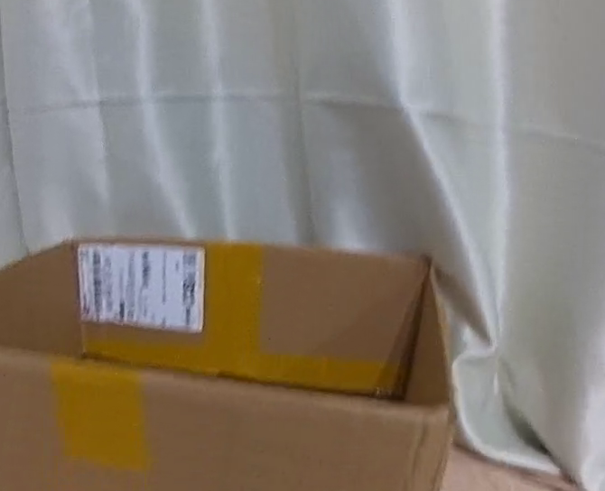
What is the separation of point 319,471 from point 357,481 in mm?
18

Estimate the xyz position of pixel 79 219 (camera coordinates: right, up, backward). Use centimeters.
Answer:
(-20.6, 3.1, -49.5)

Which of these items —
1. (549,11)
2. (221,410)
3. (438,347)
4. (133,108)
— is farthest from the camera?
(133,108)

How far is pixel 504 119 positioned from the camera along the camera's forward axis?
42.3cm

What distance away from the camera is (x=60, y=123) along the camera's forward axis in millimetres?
460

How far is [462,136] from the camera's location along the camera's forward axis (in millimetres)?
406

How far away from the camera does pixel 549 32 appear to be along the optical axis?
1.242 ft

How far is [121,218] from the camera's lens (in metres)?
0.499

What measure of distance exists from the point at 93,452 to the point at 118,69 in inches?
13.28

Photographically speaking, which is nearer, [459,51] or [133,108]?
[459,51]

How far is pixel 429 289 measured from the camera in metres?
0.410

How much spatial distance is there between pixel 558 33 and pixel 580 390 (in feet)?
0.918

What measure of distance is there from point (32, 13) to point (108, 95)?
0.109 m

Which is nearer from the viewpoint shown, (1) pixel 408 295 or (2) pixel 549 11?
(2) pixel 549 11

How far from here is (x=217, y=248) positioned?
0.483m

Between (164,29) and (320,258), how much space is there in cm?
24.2

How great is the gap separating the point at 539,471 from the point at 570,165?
25.8cm

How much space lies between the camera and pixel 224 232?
1.660 feet

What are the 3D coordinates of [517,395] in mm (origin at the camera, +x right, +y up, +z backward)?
(199, -123, -463)

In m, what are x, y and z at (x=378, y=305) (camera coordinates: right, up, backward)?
(0.064, -0.049, -0.464)

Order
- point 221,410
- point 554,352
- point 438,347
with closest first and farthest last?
point 221,410
point 438,347
point 554,352

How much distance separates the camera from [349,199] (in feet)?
1.482
